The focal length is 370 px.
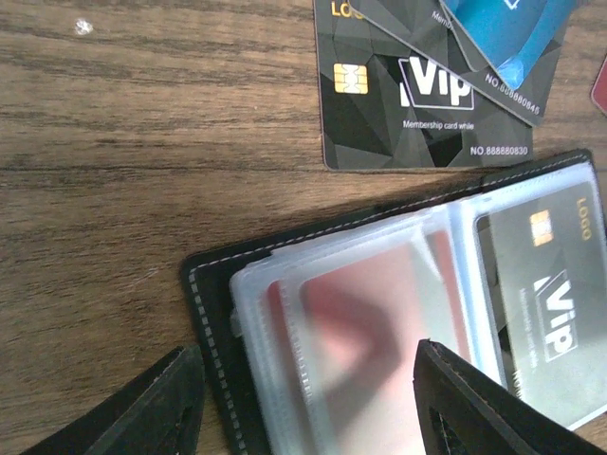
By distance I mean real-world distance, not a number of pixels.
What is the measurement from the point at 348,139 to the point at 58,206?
7.8 cm

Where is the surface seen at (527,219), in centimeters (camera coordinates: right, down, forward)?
(7.5, -0.4, 12.6)

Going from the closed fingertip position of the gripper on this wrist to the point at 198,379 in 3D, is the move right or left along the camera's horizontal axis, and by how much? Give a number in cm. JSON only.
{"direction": "left", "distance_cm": 2.8}

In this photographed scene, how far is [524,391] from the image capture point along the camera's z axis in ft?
0.42

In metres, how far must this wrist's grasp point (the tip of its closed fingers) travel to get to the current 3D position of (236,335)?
0.02

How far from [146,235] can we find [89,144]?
2.5 cm

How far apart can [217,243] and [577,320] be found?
0.13 meters

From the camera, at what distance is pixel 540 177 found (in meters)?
0.13

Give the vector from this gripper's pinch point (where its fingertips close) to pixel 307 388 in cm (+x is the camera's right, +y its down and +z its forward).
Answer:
(0.0, 0.9, 0.9)

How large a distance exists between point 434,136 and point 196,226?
0.265ft

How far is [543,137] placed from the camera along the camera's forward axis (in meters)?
0.14

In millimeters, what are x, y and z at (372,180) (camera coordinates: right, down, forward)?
(20, -16, 115)

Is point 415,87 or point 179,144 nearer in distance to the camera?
point 179,144

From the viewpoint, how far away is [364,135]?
11.3 cm

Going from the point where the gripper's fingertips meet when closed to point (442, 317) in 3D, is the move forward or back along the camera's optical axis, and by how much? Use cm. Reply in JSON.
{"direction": "forward", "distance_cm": 2.1}

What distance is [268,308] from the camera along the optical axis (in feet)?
0.33

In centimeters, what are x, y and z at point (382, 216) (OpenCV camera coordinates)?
(2.3, -0.4, 11.3)

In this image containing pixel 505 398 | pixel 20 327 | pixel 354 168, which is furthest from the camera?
pixel 354 168

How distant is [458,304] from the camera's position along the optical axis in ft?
0.39

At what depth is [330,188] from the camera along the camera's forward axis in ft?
0.36

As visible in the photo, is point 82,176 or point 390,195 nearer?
point 82,176

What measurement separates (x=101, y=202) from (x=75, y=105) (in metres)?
0.02

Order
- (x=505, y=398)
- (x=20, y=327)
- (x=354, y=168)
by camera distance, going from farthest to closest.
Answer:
(x=354, y=168) > (x=20, y=327) > (x=505, y=398)

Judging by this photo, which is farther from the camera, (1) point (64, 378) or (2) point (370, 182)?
(2) point (370, 182)

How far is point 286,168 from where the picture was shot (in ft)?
0.34

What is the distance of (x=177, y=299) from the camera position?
0.10m

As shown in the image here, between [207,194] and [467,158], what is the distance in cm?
8.8
